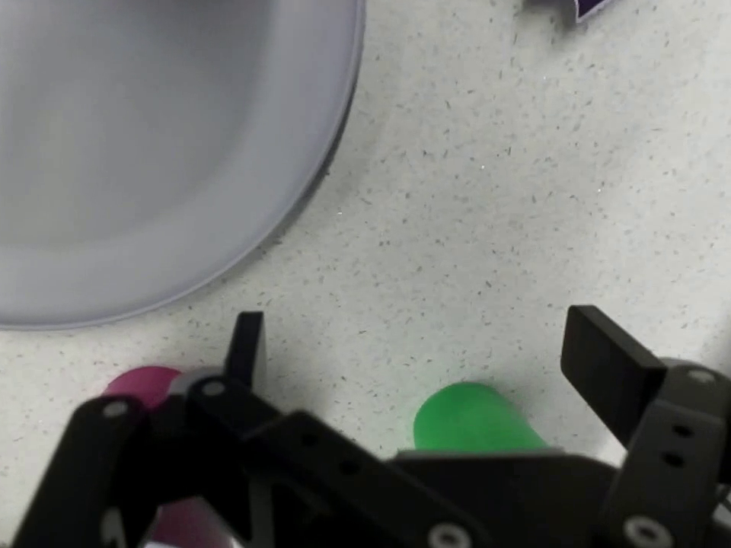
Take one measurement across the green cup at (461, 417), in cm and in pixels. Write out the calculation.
Physical size ≈ 5.7 cm
Opposite edges: (416, 416), (525, 420)
Size in pixels = √((525 - 416)² + (420 - 416)²) = 109 px
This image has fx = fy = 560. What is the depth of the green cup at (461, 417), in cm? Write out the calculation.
Distance = focal length · physical size / size in pixels = 560 · 5.7 / 109 = 29.3 cm
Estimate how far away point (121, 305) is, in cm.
25.4
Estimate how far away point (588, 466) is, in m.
0.090
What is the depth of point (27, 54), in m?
0.212
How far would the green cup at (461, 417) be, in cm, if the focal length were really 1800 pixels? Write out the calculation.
Distance = focal length · physical size / size in pixels = 1800 · 5.7 / 109 = 94.1 cm
